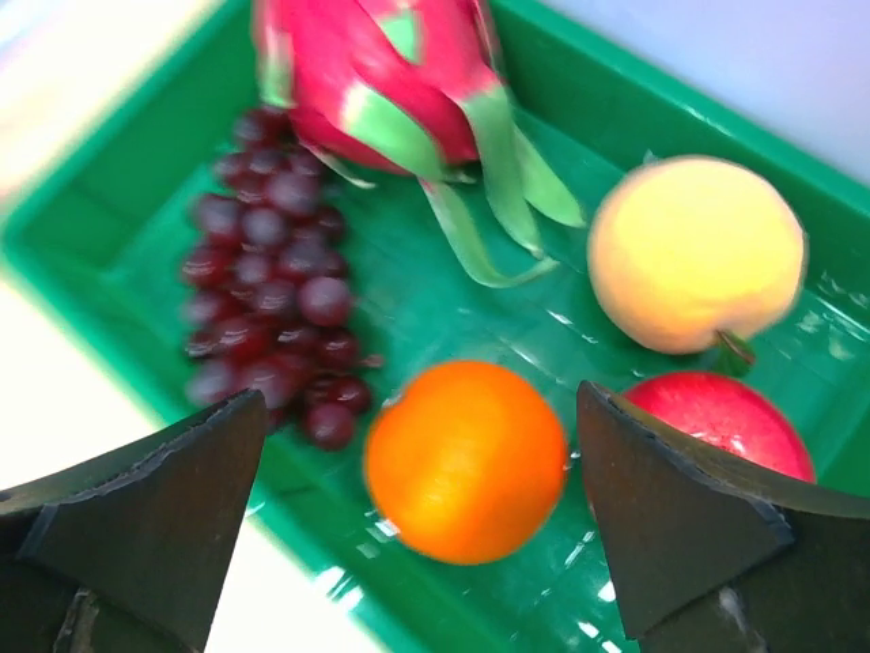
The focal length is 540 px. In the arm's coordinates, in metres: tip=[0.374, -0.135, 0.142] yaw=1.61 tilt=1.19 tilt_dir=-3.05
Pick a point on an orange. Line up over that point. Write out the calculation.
Orange: pixel (466, 460)
Going straight down, the gripper lands at: (444, 426)
Offset right in the picture ≈ 0.009 m
Offset up in the picture ≈ -0.012 m
Picture right, in the arm's axes = (cos(yaw), sin(yaw)) = (cos(1.61), sin(1.61)) = (-0.039, 0.999)
Picture up, in the arm's axes = (-sin(yaw), cos(yaw)) = (-0.999, -0.039)
Move = offset right * picture right + offset up * picture up = 0.009 * (-0.039, 0.999) + (-0.012) * (-0.999, -0.039) = (0.012, 0.009) m
New position = tip + move = (0.374, -0.135) + (0.012, 0.009) = (0.386, -0.126) m
Distance to move = sqrt(0.012^2 + 0.009^2) = 0.015 m
Already lined up (within 0.02 m)? 0.015 < 0.02, so yes
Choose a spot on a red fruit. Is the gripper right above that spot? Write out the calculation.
Red fruit: pixel (721, 425)
Going straight down, the gripper lands at: (444, 426)
Offset right in the picture ≈ 0.094 m
Offset up in the picture ≈ -0.004 m
Picture right, in the arm's axes = (cos(yaw), sin(yaw)) = (cos(1.61), sin(1.61)) = (-0.039, 0.999)
Picture up, in the arm's axes = (-sin(yaw), cos(yaw)) = (-0.999, -0.039)
Move = offset right * picture right + offset up * picture up = 0.094 * (-0.039, 0.999) + (-0.004) * (-0.999, -0.039) = (0.000, 0.094) m
New position = tip + move = (0.374, -0.135) + (0.000, 0.094) = (0.374, -0.041) m
Distance to move = sqrt(0.000^2 + 0.094^2) = 0.094 m
Lined up (within 0.02 m)? 0.094 >= 0.02, so no
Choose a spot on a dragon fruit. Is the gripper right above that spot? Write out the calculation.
Dragon fruit: pixel (381, 83)
Going straight down, the gripper lands at: (444, 426)
Offset right in the picture ≈ -0.018 m
Offset up in the picture ≈ 0.129 m
Picture right, in the arm's axes = (cos(yaw), sin(yaw)) = (cos(1.61), sin(1.61)) = (-0.039, 0.999)
Picture up, in the arm's axes = (-sin(yaw), cos(yaw)) = (-0.999, -0.039)
Move = offset right * picture right + offset up * picture up = -0.018 * (-0.039, 0.999) + 0.129 * (-0.999, -0.039) = (-0.128, -0.023) m
New position = tip + move = (0.374, -0.135) + (-0.128, -0.023) = (0.246, -0.158) m
Distance to move = sqrt((-0.128)^2 + (-0.023)^2) = 0.130 m
Lined up (within 0.02 m)? 0.130 >= 0.02, so no
